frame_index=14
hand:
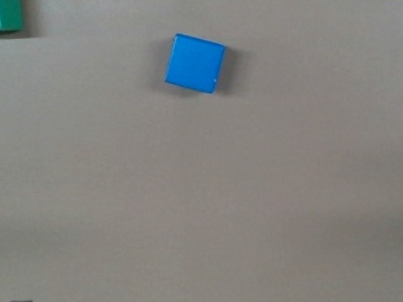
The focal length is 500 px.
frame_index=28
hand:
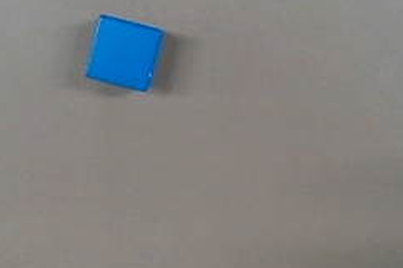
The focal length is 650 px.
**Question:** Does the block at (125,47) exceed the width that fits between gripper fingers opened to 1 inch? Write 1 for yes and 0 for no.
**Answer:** 1

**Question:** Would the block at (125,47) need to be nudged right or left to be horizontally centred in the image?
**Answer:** right

